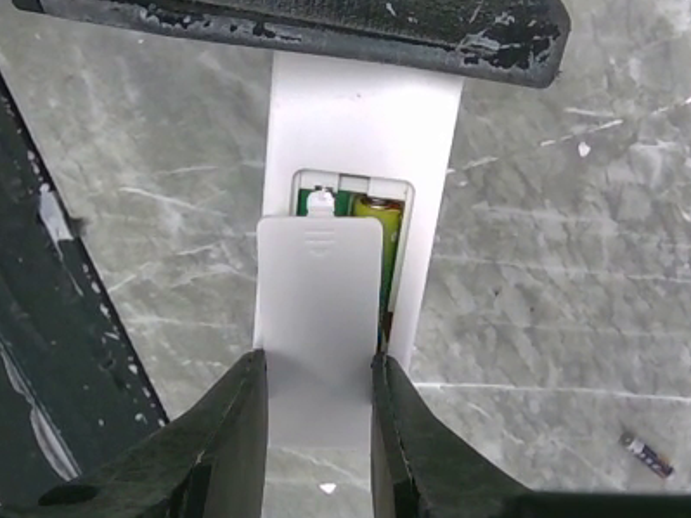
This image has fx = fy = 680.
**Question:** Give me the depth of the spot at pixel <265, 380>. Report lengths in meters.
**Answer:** Roughly 0.143 m.

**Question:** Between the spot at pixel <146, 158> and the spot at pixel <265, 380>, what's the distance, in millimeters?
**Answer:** Roughly 218 mm.

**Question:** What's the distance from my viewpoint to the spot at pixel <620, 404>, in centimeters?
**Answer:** Roughly 39.9 cm.

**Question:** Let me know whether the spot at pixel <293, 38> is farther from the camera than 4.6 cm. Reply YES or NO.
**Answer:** YES.

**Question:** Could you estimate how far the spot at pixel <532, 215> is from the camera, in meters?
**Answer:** Roughly 0.351 m.

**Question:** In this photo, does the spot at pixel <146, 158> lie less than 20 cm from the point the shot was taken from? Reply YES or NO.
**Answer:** NO.

